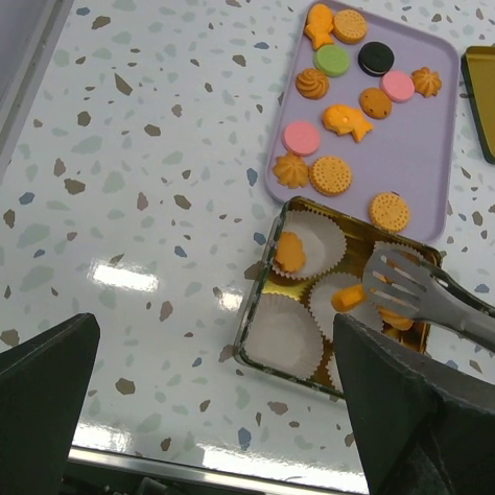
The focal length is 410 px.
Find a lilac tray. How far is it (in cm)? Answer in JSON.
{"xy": [423, 157], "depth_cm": 50.2}
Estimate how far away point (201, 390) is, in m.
0.392
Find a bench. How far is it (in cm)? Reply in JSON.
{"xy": [104, 157], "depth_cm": 43.8}
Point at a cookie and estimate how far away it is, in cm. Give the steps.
Location: (329, 174)
Opposite edges: (316, 160), (346, 191)
Size in the image = sqrt((346 - 316)**2 + (191 - 160)**2) = 43 px
Physical size ~ 4.9 cm
Distance from the camera = focal length * physical size / size in the image = 410 * 4.9 / 43 = 46.7 cm
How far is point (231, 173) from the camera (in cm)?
45.7
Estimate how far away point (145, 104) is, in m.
0.463
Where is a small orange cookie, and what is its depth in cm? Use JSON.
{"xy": [350, 300], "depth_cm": 37.8}
